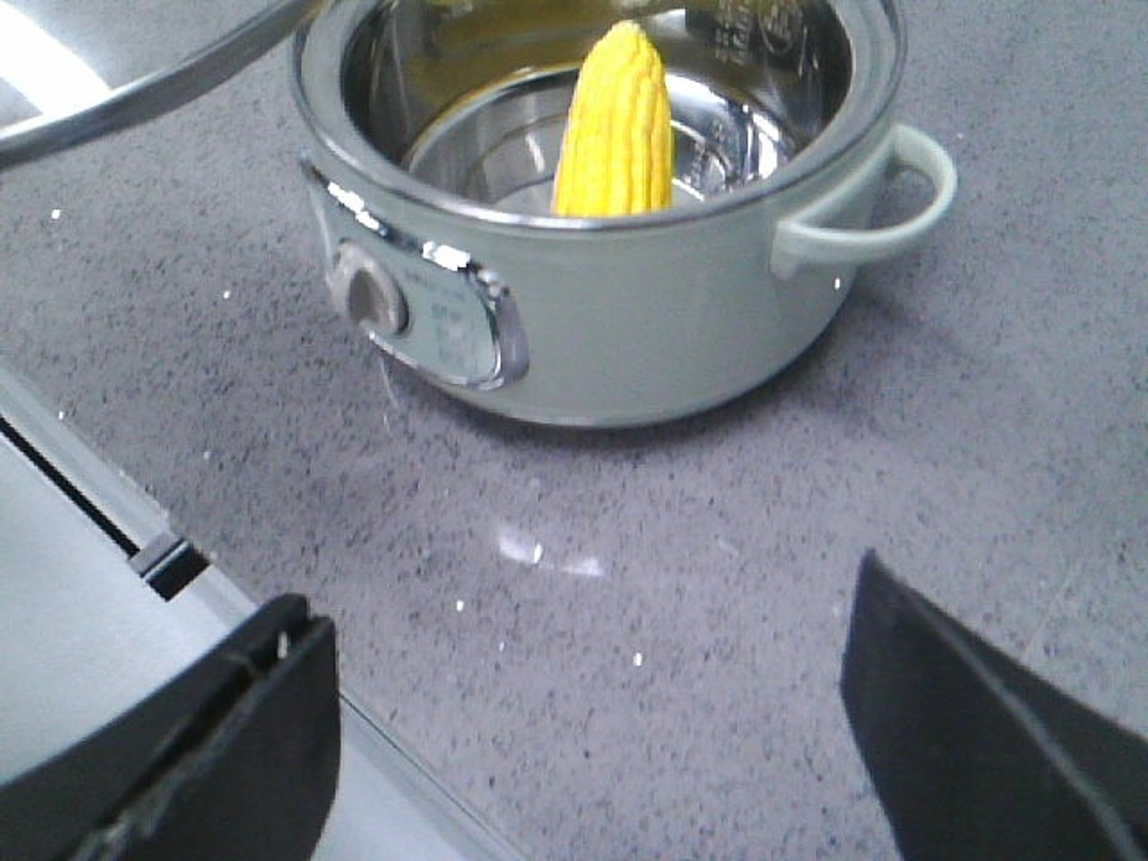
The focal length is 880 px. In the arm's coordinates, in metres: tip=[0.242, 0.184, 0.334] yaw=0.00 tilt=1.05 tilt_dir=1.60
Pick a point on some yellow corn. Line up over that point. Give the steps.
Yellow corn: pixel (616, 165)
Spot straight below the gripper: below the image
Offset right in the image ≈ 0.011 m
Offset up in the image ≈ 0.256 m
Image right, in the arm's axes = (cos(yaw), sin(yaw)) = (cos(0.00), sin(0.00)) = (1.000, 0.000)
Image up, in the arm's axes = (-sin(yaw), cos(yaw)) = (0.000, 1.000)
Move = offset right × image right + offset up × image up = 0.011 × (1.000, 0.000) + 0.256 × (0.000, 1.000) = (0.011, 0.256) m
Target = tip + move = (0.242, 0.184) + (0.011, 0.256) = (0.253, 0.440) m
Length of the move = √(0.011² + 0.256²) = 0.256 m
Lined up before moving (within 0.02 m)? 0.256 ≥ 0.02, so no
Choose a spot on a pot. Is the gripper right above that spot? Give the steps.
Pot: pixel (544, 318)
Spot straight below the gripper: below the image
Offset right in the image ≈ -0.017 m
Offset up in the image ≈ 0.173 m
Image right, in the arm's axes = (cos(yaw), sin(yaw)) = (cos(0.00), sin(0.00)) = (1.000, 0.000)
Image up, in the arm's axes = (-sin(yaw), cos(yaw)) = (0.000, 1.000)
Move = offset right × image right + offset up × image up = -0.017 × (1.000, 0.000) + 0.173 × (0.000, 1.000) = (-0.017, 0.173) m
Target = tip + move = (0.242, 0.184) + (-0.017, 0.173) = (0.225, 0.357) m
Length of the move = √((-0.017)² + 0.173²) = 0.174 m
Lined up (within 0.02 m)? 0.174 ≥ 0.02, so no
